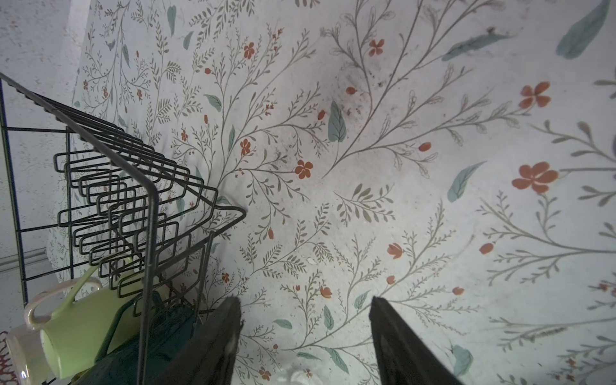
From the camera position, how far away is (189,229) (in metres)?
0.306

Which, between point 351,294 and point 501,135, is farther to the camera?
point 351,294

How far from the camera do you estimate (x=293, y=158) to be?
0.695 ft

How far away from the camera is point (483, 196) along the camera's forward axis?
146 millimetres

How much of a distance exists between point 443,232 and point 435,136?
2.65 inches

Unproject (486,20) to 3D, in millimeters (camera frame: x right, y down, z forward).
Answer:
(113, -97, 134)

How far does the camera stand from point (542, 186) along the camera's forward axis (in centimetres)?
13.2

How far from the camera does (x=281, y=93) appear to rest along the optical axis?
20.8 centimetres

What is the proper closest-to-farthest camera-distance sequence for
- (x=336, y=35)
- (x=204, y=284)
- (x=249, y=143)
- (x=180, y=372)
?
(x=180, y=372)
(x=336, y=35)
(x=249, y=143)
(x=204, y=284)

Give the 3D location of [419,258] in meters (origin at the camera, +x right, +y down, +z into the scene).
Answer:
(0.090, 0.053, 0.170)

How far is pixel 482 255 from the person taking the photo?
5.94 inches

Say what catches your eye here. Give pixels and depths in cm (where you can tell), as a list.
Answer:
- pale yellow-green mug (82,327): 24.0 cm
- dish rack (149,200)
- dark teal mug (159,339)

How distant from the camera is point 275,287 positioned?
0.245m

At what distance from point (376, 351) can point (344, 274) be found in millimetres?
114

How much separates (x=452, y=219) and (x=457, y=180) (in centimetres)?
2.7

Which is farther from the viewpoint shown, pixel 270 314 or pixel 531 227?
pixel 270 314

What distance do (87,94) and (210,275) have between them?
40.0 cm

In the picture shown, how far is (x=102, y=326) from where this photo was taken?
24.8 centimetres
